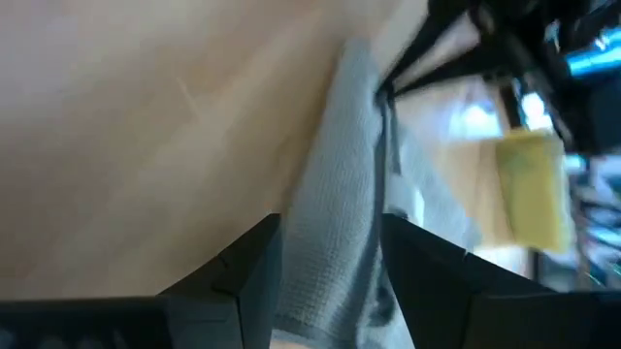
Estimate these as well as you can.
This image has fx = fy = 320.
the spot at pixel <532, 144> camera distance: 454 mm.
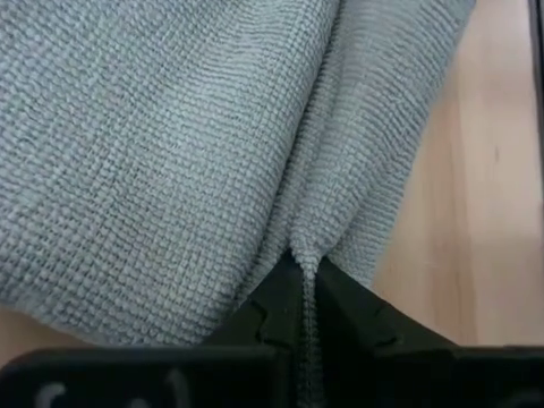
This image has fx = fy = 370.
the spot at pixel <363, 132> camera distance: 112 mm.
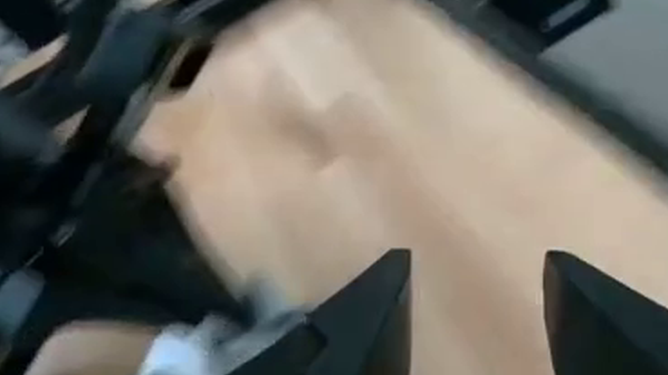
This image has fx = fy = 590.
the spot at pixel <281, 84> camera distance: 378 mm.
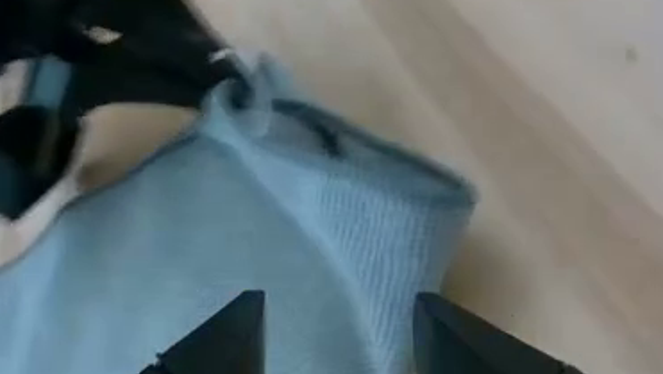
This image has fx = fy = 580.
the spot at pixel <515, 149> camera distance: 187 mm.
